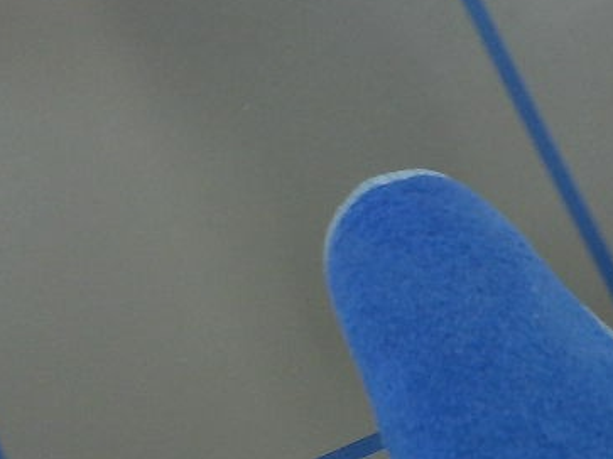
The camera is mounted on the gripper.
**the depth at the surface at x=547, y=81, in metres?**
0.405

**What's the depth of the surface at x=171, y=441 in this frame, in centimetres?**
48.8

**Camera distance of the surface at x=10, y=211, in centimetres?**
52.0

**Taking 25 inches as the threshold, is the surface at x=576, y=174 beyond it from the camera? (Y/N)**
N.

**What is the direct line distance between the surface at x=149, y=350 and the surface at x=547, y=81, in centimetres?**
28.3

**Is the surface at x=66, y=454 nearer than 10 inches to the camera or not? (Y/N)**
N.

